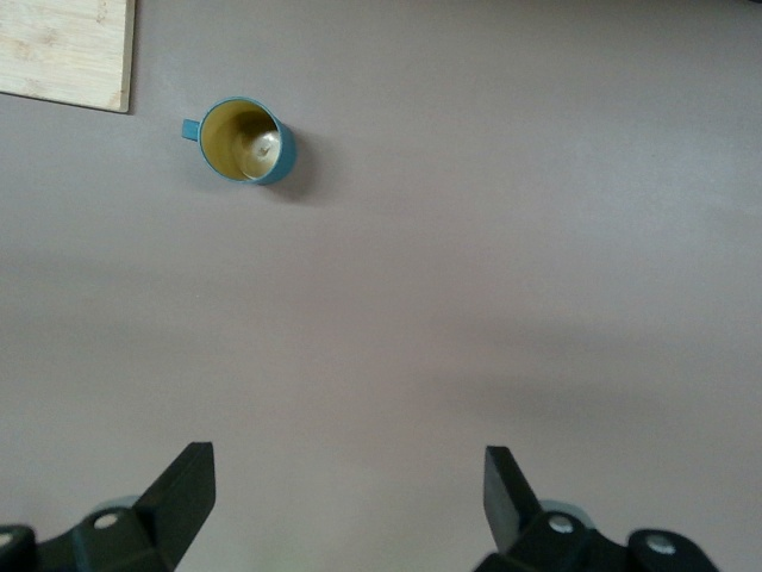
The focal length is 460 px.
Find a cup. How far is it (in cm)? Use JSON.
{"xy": [247, 145], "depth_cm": 54.1}
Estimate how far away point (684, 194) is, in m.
0.551
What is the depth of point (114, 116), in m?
0.535
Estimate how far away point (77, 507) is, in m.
0.632
